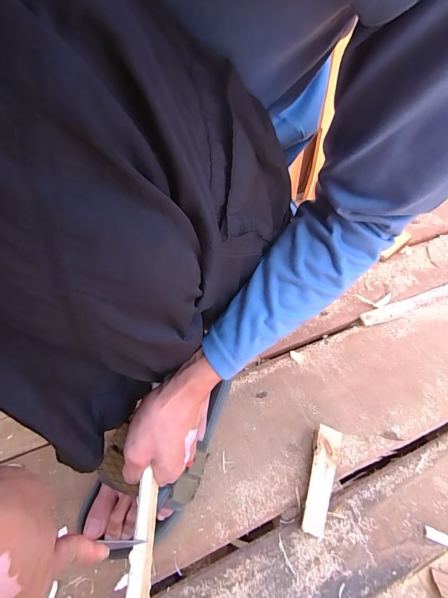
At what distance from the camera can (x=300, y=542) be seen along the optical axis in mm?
342

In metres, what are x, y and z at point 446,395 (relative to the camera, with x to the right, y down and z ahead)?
(0.330, 0.142, 0.453)

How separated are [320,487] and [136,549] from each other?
0.210 metres

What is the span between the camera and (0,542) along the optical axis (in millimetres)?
142

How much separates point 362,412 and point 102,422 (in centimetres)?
34.9

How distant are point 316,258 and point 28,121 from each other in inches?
9.05

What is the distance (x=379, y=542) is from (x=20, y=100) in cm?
47.1

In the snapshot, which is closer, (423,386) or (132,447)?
(132,447)

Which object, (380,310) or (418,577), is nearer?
(418,577)

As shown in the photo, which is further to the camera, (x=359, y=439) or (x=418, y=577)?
(x=359, y=439)

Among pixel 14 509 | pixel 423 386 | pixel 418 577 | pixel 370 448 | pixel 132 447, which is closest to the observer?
pixel 14 509

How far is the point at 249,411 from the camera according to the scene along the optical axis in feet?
1.463

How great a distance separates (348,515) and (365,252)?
0.308 meters

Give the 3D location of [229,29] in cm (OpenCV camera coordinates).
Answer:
(0.2, -12.5, 14.2)

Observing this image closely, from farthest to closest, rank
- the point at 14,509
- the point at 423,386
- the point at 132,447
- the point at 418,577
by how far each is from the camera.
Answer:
the point at 423,386 → the point at 418,577 → the point at 132,447 → the point at 14,509

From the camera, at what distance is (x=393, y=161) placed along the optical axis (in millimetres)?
193

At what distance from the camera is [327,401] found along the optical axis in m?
0.451

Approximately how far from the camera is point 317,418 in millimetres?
434

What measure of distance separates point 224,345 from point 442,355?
419mm

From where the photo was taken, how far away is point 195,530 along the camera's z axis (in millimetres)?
355

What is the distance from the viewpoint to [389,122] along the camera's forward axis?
16.5 cm

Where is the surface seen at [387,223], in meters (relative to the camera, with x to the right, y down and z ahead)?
(0.133, -0.061, 0.249)

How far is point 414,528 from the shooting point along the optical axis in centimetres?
34.6
